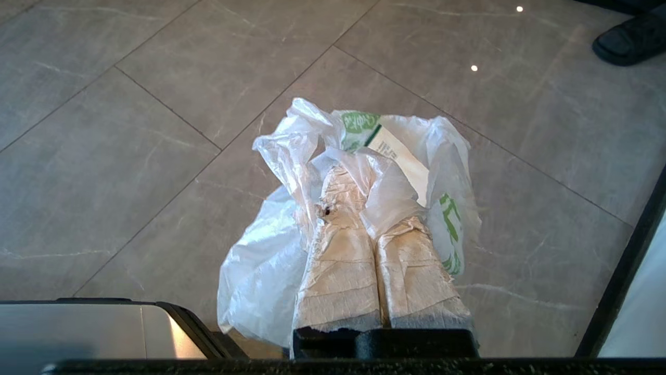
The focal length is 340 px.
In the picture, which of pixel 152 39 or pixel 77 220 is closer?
pixel 77 220

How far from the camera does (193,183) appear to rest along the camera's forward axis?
76.6 centimetres

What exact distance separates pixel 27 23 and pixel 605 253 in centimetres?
159.6

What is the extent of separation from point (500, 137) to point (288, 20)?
2.163ft

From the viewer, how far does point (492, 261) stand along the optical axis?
2.293ft

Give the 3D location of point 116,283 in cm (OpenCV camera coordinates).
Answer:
(-44.0, 19.1, 68.2)

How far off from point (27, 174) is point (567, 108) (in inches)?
51.83

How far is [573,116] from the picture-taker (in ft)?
2.742

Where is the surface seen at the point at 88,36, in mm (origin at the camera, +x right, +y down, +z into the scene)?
(-688, -428, 940)

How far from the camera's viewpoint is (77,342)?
1.301ft

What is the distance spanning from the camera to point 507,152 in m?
0.797

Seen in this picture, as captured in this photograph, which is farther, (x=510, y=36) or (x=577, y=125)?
(x=510, y=36)

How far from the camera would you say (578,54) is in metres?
0.912

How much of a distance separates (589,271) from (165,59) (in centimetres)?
113.8

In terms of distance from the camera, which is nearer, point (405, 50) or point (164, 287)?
point (164, 287)

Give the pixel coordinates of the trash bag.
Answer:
(270,260)

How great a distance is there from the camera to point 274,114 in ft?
2.740

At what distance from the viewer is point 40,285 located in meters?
0.681
